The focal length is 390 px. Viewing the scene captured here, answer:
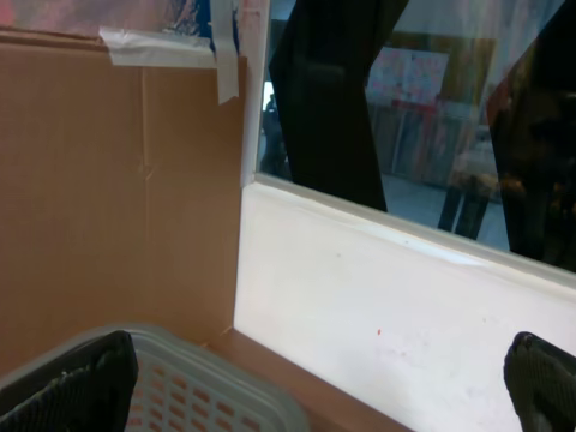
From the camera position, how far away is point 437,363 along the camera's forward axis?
651 mm

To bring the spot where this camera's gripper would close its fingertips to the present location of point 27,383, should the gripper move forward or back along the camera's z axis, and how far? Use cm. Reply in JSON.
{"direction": "back", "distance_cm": 2.4}

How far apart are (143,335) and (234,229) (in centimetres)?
37.2

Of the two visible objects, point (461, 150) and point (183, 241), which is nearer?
point (461, 150)

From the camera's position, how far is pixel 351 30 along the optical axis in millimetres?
632

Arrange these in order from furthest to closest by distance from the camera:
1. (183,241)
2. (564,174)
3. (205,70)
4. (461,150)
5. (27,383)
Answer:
(183,241) > (205,70) > (461,150) > (564,174) > (27,383)

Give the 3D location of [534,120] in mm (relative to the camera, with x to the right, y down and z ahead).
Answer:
(338, -131, 506)

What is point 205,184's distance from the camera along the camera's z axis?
2.376 ft

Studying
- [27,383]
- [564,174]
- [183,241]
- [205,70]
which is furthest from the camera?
[183,241]

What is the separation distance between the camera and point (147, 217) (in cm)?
64.1

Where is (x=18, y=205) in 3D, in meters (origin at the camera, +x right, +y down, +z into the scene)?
(-0.320, -0.012, 0.487)

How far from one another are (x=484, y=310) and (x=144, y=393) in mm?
500

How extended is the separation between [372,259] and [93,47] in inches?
20.31

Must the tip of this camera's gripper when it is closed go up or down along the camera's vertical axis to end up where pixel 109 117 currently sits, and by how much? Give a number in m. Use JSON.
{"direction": "up", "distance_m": 0.167}

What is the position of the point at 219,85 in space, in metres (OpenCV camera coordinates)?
(-0.116, -0.223, 0.677)

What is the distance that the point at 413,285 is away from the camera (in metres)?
0.645

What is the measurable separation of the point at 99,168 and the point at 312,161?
1.173ft

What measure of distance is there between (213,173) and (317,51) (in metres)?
0.287

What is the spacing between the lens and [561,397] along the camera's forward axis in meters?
0.071

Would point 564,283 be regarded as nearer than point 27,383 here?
No

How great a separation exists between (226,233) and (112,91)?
362mm

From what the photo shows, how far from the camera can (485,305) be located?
0.583m

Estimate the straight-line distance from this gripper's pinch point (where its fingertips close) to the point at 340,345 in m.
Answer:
0.715

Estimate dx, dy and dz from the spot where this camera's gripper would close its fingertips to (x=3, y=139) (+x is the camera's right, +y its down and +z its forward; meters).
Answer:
(-0.320, -0.118, 0.357)

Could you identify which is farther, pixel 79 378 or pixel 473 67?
pixel 473 67

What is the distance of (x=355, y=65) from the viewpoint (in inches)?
25.21

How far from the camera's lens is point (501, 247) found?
0.570m
